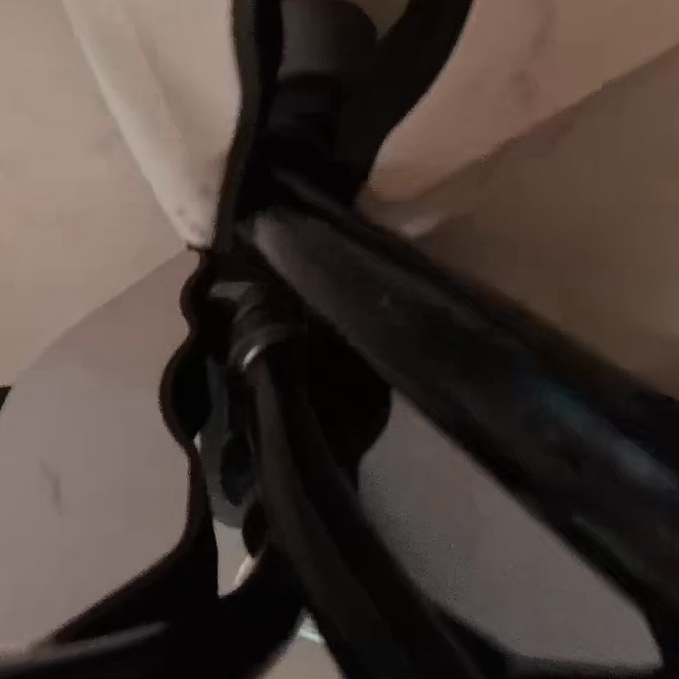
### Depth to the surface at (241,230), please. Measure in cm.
Somewhere near 8.1 centimetres.

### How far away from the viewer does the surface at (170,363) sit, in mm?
That's 97 millimetres.

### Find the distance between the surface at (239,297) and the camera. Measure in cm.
Looks like 9.9 centimetres.

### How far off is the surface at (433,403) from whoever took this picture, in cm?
Depth: 6.5 centimetres.

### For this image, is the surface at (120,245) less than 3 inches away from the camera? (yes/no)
No

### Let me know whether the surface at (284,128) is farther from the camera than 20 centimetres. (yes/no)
No

